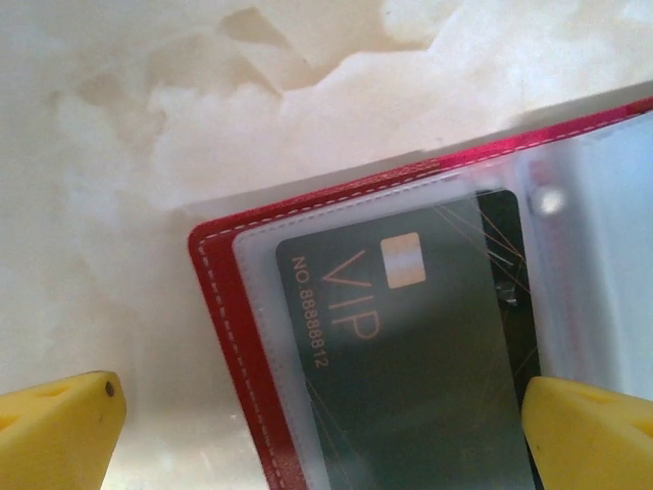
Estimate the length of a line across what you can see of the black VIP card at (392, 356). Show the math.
True size ≈ 5.4 cm
Edges: (303, 369), (535, 336)
Size in the image = √((535 - 303)² + (369 - 336)²) = 234 px
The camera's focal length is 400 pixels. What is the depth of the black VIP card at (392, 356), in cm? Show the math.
Distance = focal length × true size / size in the image = 400 × 5.4 / 234 = 9.2 cm
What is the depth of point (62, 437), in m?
0.073
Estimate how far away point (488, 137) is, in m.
0.091
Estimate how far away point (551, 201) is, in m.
0.091
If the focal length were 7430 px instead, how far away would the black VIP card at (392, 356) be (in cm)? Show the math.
Distance = focal length × true size / size in the image = 7430 × 5.4 / 234 = 171.5 cm
